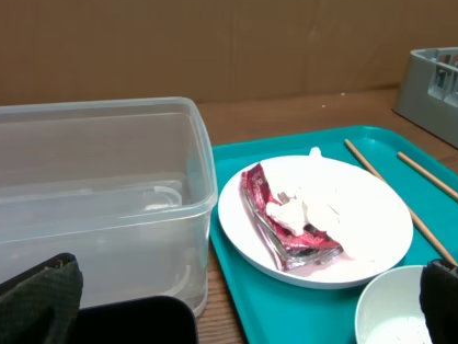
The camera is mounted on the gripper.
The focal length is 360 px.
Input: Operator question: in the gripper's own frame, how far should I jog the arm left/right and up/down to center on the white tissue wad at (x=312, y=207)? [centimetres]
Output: You'd move 6 centimetres to the right and 12 centimetres down.
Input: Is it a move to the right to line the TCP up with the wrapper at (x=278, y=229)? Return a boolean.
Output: True
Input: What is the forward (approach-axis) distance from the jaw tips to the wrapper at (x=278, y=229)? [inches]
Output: I'd say 7 inches.
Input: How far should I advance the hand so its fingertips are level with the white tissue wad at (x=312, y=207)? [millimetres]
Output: 202 millimetres in the pointing direction.
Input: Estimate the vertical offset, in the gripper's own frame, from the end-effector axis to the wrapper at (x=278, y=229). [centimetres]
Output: For the arm to point straight at the wrapper at (x=278, y=229), its up/down shift in the gripper's frame is 13 centimetres down.
